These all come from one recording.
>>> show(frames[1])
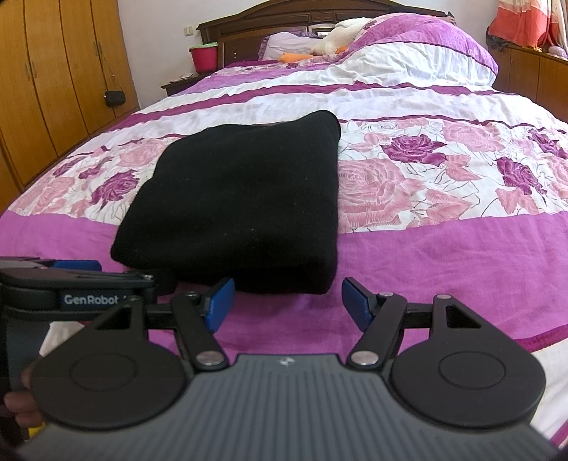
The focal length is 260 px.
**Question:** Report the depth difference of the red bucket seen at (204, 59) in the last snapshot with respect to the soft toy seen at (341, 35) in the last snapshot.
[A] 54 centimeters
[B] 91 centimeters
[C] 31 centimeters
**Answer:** A

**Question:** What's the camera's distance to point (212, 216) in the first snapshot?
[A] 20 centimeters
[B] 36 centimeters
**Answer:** A

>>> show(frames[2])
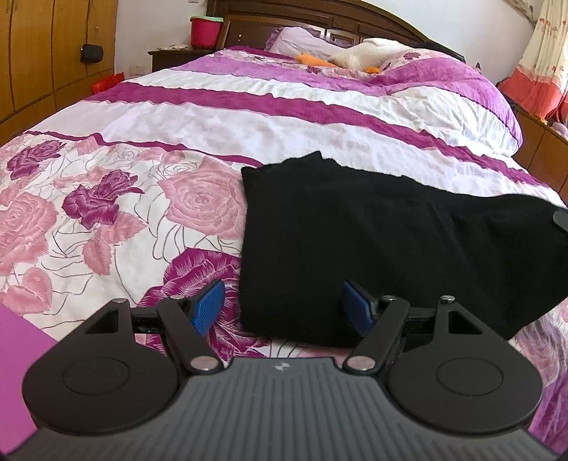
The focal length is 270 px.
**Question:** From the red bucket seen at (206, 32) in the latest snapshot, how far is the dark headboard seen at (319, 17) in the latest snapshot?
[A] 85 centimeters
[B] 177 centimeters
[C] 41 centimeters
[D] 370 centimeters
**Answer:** A

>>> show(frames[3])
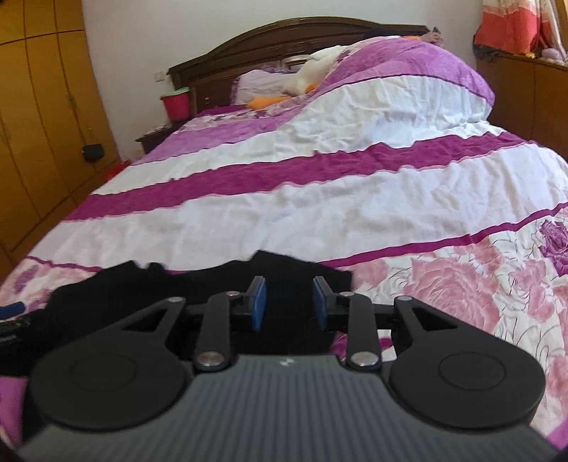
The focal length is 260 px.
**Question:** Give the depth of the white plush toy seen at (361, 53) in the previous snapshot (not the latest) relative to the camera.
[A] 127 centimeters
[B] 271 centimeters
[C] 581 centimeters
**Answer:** A

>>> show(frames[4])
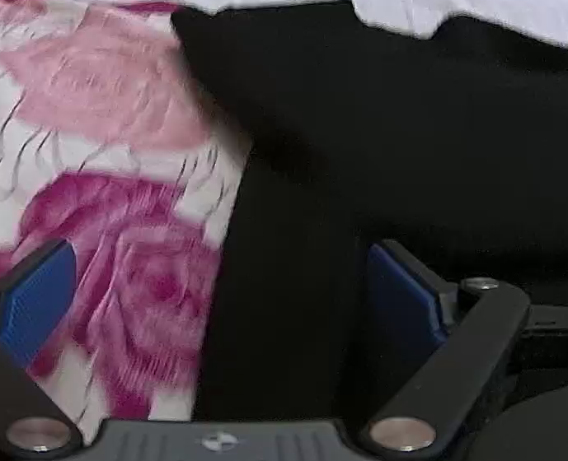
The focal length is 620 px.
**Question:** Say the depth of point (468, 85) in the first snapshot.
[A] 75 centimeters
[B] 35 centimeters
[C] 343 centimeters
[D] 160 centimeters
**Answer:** A

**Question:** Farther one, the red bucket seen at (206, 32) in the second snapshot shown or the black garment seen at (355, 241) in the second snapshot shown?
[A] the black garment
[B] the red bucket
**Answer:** B

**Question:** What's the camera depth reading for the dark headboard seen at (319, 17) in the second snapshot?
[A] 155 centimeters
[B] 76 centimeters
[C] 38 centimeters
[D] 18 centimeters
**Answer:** A

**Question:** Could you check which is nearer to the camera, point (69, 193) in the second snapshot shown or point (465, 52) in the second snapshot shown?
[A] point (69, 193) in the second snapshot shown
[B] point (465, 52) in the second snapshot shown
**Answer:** A

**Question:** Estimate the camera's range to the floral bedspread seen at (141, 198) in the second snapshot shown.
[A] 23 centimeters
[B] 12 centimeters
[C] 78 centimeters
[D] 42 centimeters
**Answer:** A

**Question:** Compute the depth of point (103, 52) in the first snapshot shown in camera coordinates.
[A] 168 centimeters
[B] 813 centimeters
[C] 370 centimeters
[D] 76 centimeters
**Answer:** A

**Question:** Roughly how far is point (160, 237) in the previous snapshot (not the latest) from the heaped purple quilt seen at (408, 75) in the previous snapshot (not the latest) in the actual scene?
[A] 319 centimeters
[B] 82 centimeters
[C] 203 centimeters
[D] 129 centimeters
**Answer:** B

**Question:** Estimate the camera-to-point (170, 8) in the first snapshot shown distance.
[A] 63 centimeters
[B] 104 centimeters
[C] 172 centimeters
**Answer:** C

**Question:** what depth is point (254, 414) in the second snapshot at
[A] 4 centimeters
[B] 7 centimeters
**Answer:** A

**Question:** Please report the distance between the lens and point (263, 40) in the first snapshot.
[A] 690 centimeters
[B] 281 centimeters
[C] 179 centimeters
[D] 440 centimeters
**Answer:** C

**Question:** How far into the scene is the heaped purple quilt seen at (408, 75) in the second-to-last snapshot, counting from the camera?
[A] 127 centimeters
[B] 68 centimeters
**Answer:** B

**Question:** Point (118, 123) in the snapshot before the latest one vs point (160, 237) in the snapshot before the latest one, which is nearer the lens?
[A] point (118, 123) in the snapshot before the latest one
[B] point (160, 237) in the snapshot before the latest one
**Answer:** B

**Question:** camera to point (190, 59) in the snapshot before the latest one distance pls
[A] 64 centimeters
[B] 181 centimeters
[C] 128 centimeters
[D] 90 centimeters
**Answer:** B

